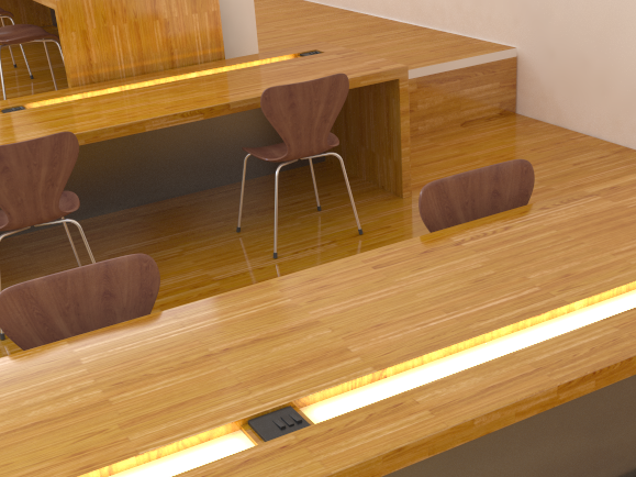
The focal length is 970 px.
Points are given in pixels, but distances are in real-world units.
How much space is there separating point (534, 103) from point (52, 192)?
3079 mm

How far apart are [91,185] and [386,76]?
1.44 m

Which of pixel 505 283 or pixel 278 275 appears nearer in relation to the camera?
pixel 505 283

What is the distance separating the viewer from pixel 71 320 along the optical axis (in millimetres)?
2266

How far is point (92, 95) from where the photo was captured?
4294 mm

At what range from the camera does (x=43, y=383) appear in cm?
195

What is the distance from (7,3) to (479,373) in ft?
20.4

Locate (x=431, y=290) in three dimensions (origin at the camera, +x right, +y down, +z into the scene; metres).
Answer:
(0.26, 0.12, 2.22)

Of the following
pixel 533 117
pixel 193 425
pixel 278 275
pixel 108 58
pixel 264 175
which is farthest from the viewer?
pixel 533 117

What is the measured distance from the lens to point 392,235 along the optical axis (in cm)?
412

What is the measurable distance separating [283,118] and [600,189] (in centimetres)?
145

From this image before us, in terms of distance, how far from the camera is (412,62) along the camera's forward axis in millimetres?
5411

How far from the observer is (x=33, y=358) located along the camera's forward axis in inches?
80.6

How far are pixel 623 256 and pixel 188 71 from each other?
8.77 feet

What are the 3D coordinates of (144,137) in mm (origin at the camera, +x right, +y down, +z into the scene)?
(-813, -468, 4589)

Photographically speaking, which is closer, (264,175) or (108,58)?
(108,58)

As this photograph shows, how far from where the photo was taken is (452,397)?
1798 millimetres

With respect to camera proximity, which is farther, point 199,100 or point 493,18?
point 493,18

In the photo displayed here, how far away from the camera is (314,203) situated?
454cm

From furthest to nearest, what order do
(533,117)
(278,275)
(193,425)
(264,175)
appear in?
1. (533,117)
2. (264,175)
3. (278,275)
4. (193,425)

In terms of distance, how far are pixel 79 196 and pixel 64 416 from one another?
2809mm

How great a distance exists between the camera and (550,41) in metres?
5.31

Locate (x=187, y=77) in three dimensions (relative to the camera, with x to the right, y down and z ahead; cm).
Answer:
(-60, -73, 448)
